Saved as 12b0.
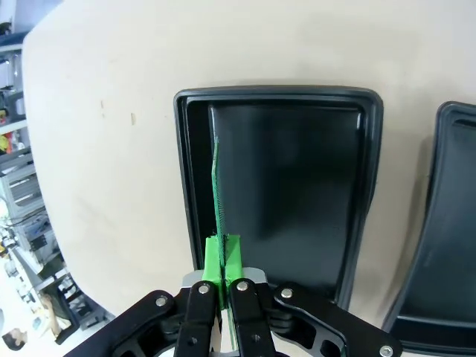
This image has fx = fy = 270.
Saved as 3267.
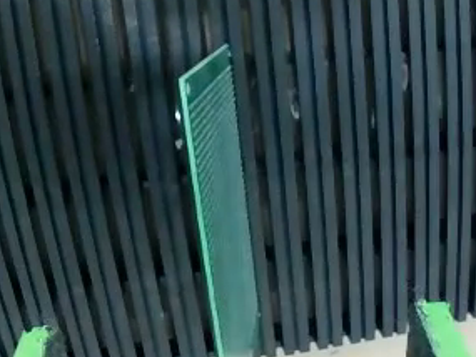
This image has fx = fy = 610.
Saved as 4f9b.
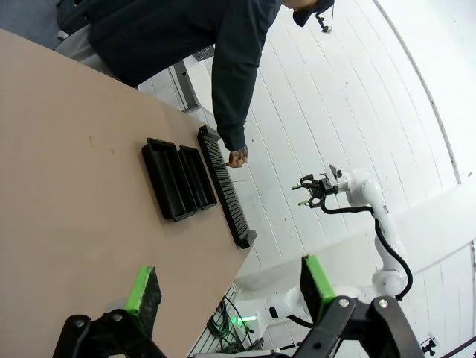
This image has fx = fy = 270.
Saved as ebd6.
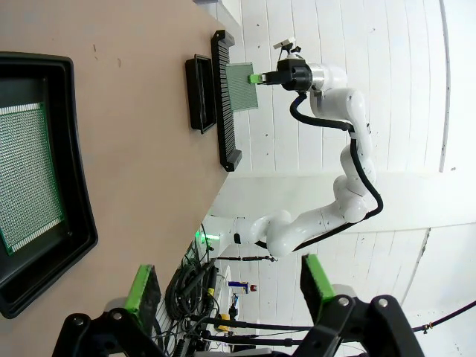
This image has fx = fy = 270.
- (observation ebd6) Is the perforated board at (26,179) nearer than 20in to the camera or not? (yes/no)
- yes
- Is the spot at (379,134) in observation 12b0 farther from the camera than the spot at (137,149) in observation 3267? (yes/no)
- no
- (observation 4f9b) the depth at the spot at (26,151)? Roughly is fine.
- about 10in
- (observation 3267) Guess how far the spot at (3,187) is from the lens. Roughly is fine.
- about 9in
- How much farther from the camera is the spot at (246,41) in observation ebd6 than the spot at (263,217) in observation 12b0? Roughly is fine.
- 64in
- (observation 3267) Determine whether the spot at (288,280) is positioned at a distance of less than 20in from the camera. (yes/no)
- yes
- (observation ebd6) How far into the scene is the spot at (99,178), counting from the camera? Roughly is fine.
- about 12in
